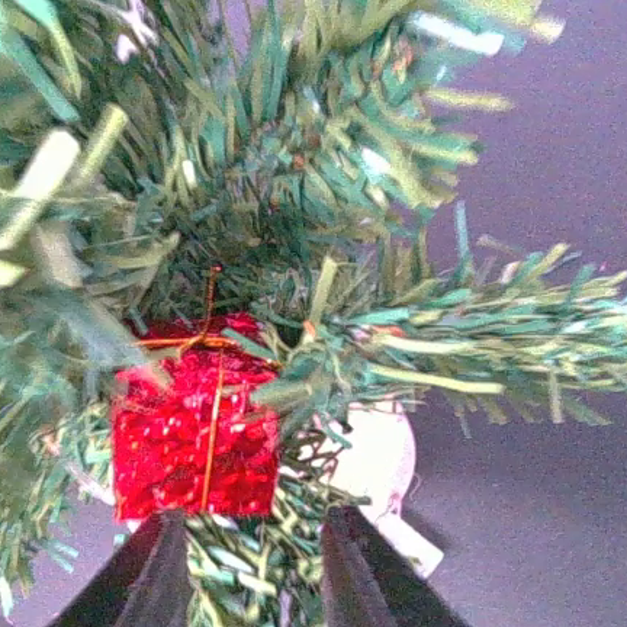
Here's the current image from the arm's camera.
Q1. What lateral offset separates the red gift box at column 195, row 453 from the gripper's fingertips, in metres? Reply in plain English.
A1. The side-to-side move that centers the gripper on the red gift box is 0.012 metres left.

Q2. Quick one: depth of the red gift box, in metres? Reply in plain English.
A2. The camera depth at the red gift box is 0.113 metres.

